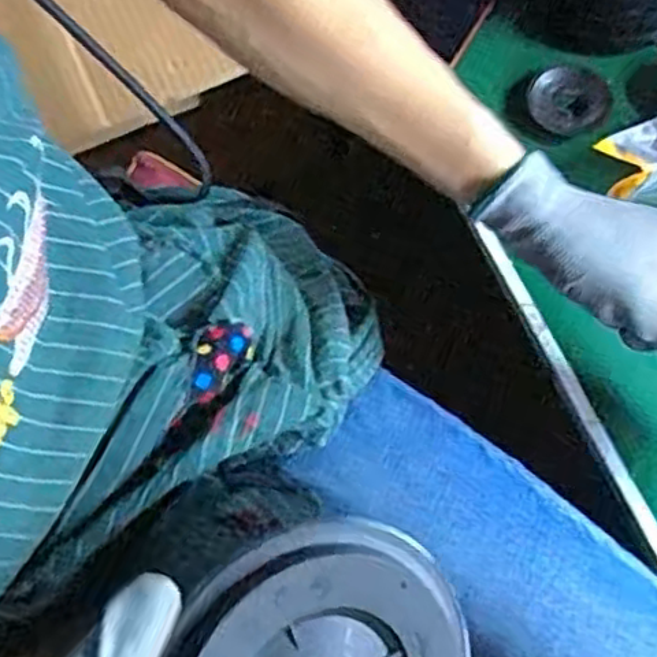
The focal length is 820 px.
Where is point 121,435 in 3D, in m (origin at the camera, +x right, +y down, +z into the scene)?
(-0.097, 0.049, 0.419)

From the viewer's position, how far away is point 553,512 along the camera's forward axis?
0.438 m

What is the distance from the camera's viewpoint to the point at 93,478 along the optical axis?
16.29 inches

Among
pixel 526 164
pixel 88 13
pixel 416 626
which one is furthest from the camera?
pixel 88 13

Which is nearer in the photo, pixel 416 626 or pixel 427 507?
pixel 416 626

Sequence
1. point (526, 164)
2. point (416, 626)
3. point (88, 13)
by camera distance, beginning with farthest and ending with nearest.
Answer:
1. point (88, 13)
2. point (526, 164)
3. point (416, 626)

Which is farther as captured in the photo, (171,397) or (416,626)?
(171,397)

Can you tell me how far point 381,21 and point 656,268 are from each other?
18.6 centimetres

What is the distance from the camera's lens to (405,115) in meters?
0.399

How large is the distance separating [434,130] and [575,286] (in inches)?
4.20

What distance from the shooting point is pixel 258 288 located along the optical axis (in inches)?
19.21

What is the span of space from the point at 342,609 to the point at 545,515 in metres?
0.147

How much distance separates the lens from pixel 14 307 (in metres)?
0.323

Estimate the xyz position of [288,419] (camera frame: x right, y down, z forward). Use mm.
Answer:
(-19, 45, 439)

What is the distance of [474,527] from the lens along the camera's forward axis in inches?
16.72

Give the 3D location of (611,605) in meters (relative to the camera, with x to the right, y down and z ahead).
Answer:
(0.135, 0.130, 0.398)

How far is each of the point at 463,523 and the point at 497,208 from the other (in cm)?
15.9

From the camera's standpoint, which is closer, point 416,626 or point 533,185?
point 416,626

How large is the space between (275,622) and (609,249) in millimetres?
225

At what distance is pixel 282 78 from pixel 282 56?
0.57 inches

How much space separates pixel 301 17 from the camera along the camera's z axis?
0.383 m

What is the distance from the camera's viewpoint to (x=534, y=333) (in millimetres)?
540

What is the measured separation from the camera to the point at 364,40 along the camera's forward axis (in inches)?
15.30
